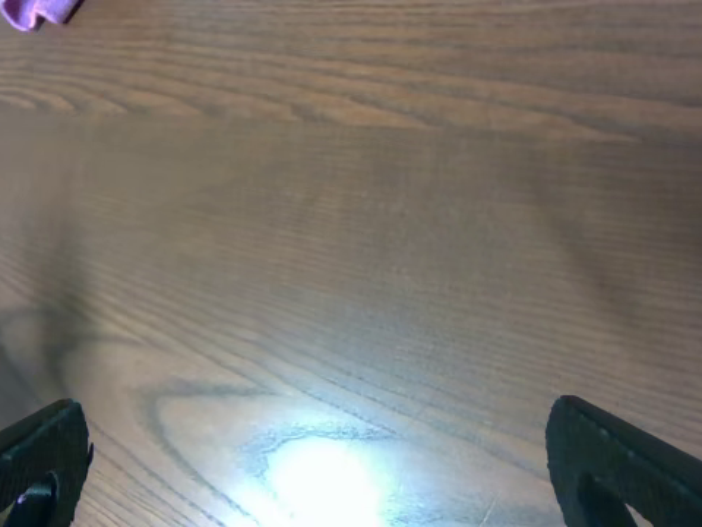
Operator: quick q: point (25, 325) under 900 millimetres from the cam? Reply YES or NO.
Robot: YES
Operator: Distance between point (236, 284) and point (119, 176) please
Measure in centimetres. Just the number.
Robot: 15.8
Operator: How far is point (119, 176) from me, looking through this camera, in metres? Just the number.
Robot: 0.382
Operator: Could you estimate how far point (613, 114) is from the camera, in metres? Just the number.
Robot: 0.258
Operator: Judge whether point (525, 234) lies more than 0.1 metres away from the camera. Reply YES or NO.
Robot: YES
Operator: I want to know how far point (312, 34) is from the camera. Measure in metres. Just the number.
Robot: 0.338
